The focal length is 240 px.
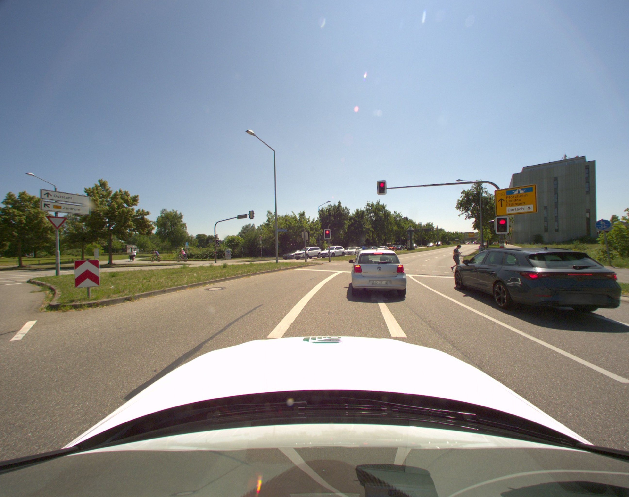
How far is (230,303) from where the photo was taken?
6.61 m

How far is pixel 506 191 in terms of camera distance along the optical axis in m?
13.1

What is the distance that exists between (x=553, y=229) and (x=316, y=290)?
9634 cm

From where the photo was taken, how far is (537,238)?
7051 cm

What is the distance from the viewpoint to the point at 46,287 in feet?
33.8

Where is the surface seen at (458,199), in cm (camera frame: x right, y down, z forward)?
(2133, -718, 3606)

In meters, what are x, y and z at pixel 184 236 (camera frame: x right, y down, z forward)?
(-33.10, -2.67, 58.07)

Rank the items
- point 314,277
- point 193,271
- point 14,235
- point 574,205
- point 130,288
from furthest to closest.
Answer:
1. point 574,205
2. point 14,235
3. point 193,271
4. point 314,277
5. point 130,288

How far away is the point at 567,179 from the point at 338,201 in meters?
73.6

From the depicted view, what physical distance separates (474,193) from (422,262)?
20.5m

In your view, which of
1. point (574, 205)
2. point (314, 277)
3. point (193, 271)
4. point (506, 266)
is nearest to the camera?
point (506, 266)

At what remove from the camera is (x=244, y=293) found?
805cm

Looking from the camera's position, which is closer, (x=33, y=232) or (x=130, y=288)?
(x=130, y=288)

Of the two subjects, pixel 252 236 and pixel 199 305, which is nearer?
pixel 199 305

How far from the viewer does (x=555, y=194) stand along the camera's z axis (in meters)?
71.8

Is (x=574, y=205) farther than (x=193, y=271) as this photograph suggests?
Yes

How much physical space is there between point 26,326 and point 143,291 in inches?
117

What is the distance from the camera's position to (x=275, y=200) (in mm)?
19636

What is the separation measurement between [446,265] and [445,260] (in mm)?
5572

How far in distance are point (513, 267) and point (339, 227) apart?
42.9 metres

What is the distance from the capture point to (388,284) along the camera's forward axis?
6875 millimetres

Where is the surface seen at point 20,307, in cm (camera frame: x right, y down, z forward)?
(-852, 170, 673)

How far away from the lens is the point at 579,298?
14.8 feet
